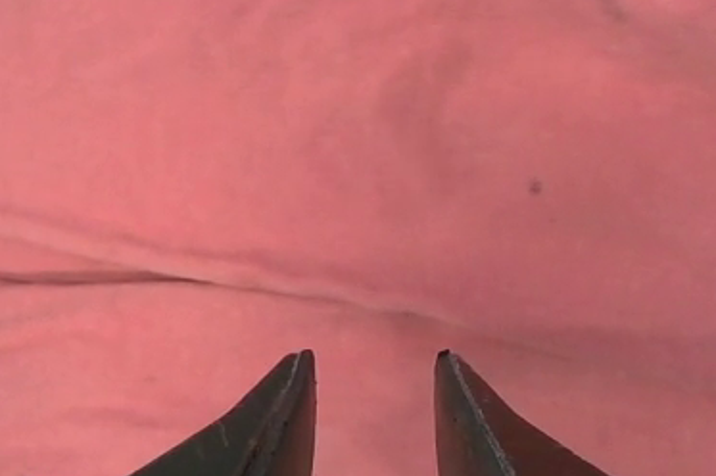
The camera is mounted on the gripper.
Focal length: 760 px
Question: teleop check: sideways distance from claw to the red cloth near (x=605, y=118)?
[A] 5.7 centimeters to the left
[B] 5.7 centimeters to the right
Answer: B

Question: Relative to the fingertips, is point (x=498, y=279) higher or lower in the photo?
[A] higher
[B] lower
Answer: A

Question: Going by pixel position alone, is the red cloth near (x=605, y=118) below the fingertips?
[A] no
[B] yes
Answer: A

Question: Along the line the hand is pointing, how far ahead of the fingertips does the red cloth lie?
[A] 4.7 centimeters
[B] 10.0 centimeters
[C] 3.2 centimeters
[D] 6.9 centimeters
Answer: D

